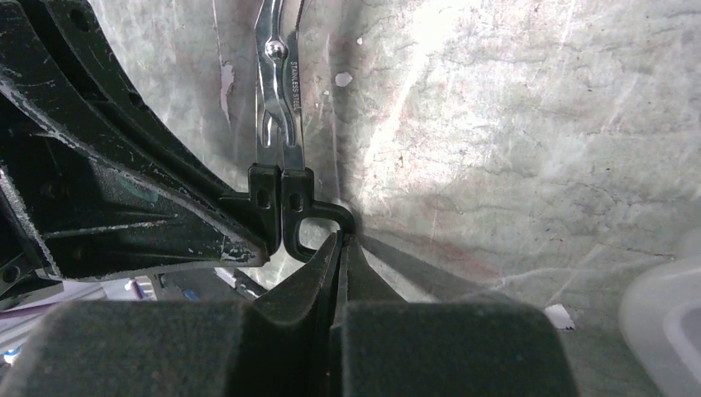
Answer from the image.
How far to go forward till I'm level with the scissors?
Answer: 1.5 cm
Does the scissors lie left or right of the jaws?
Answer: left
